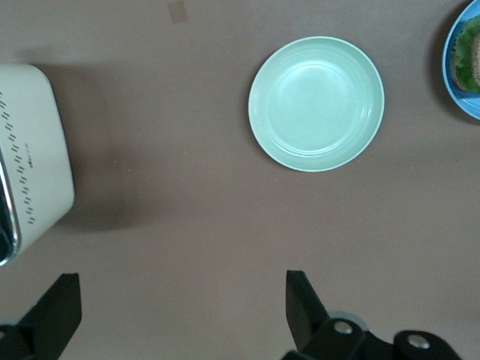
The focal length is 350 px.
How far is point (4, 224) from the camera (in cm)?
39.7
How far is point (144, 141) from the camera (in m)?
0.555
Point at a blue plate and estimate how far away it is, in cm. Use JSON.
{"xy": [476, 104], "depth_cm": 50.9}
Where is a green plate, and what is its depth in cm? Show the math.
Location: (317, 92)
Edge pixels: (248, 104), (383, 104)
Apparent size = 383 - 248 = 135 px
Real size ~ 19.8 cm
Distance = focal length * real size / apparent size = 350 * 19.8 / 135 = 51.3 cm
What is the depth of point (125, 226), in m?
0.586
